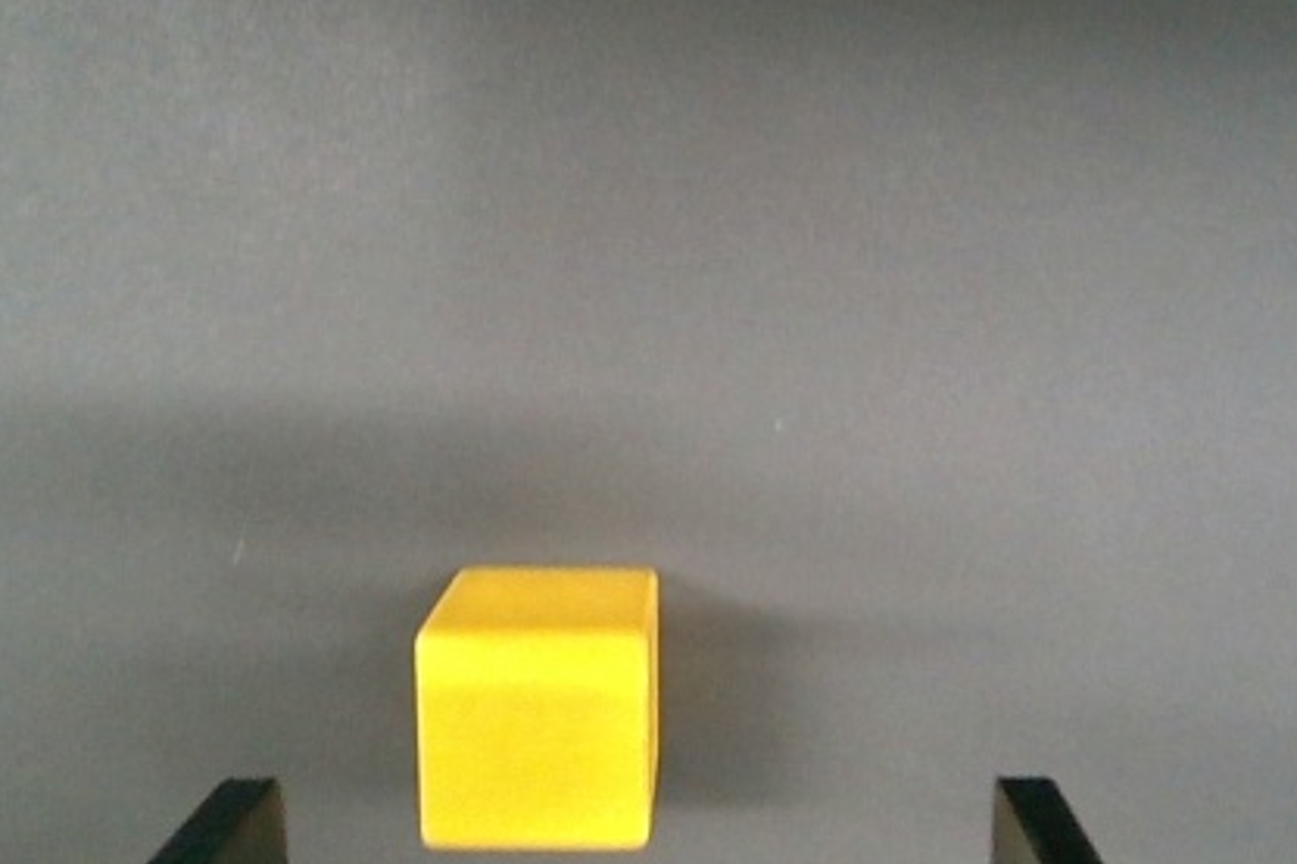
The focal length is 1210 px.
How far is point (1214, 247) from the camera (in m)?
0.295
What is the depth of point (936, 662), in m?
0.308
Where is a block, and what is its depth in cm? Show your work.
Location: (534, 712)
Edge pixels: (416, 709), (659, 709)
Span in the image = 659 - 416 = 243 px
True span ~ 5.1 cm
Depth = focal length * true span / span in the image = 1210 * 5.1 / 243 = 25.4 cm
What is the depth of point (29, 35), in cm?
29.1
